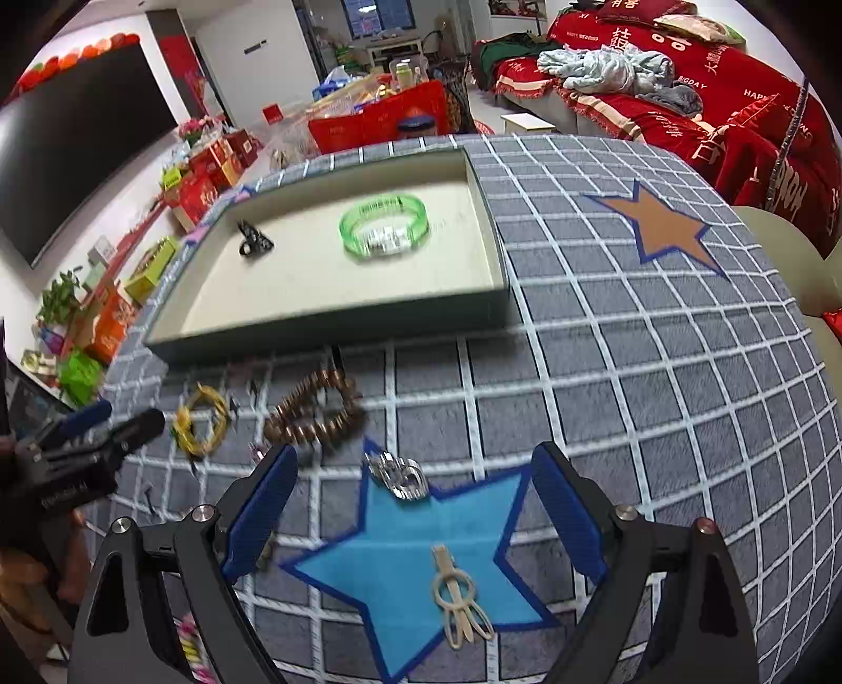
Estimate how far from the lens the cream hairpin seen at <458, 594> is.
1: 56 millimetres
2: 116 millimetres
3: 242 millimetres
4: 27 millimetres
2
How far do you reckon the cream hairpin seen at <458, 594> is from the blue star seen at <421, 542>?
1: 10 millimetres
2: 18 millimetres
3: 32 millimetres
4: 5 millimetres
3
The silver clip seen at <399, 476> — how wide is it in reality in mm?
18 millimetres
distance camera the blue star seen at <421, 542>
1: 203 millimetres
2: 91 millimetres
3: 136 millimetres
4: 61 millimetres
3
